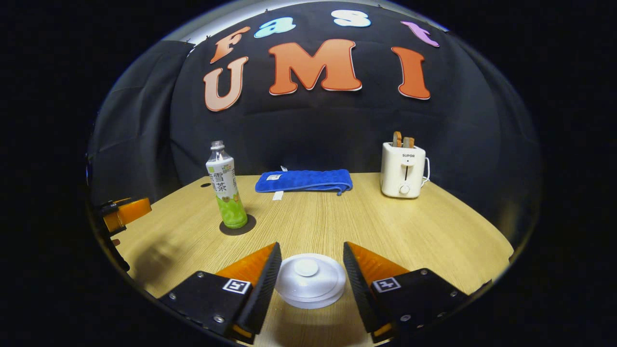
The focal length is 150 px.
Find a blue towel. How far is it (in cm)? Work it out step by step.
Pixel: (305, 180)
Edges: (256, 184), (351, 182)
Size in the image = sqrt((351 - 256)**2 + (184 - 182)**2) = 95 px
Physical size ~ 36.7 cm
Distance = focal length * physical size / size in the image = 150 * 36.7 / 95 = 57.9 cm
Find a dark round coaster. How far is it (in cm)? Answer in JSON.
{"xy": [230, 232], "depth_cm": 31.3}
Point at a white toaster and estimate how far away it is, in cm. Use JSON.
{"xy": [401, 159], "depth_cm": 39.4}
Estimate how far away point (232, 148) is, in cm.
69.9
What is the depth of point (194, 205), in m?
0.446
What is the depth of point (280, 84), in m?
0.554
